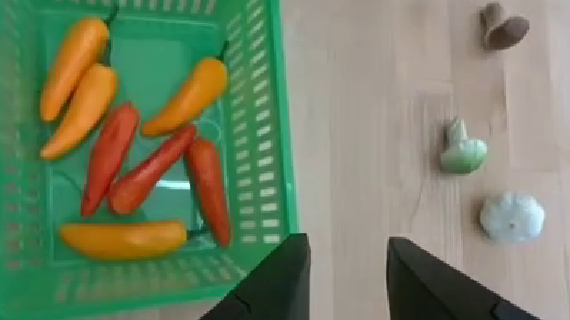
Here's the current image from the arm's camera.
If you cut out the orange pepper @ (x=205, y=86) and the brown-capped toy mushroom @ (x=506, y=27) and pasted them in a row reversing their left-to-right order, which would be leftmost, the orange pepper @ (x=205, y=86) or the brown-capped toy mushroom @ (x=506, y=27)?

the brown-capped toy mushroom

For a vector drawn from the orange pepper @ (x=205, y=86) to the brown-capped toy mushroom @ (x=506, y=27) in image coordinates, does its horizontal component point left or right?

right

